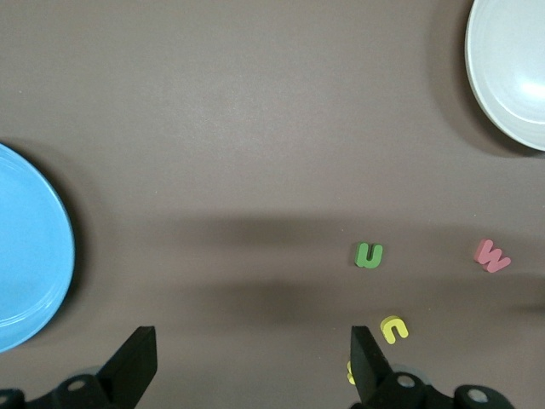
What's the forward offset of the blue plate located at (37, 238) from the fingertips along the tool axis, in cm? 13.1 cm
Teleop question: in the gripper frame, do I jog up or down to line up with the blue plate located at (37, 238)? Up
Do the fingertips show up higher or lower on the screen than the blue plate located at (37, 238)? Lower
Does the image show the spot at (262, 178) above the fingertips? Yes
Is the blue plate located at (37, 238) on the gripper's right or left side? Left
